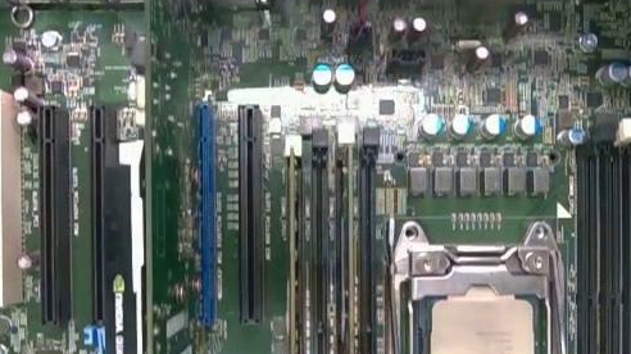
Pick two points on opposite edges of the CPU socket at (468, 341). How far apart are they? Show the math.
Actual span: about 7.5 cm
Edges: (390, 341), (567, 341)
Span in the image = 567 - 390 = 177 px
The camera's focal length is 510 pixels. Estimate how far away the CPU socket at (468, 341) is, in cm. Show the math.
Depth = focal length * actual span / span in the image = 510 * 7.5 / 177 = 21.6 cm
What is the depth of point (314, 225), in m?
0.213
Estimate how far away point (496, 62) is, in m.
0.218
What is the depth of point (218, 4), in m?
0.210
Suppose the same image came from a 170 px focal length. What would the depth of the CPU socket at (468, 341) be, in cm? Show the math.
Depth = focal length * actual span / span in the image = 170 * 7.5 / 177 = 7.2 cm
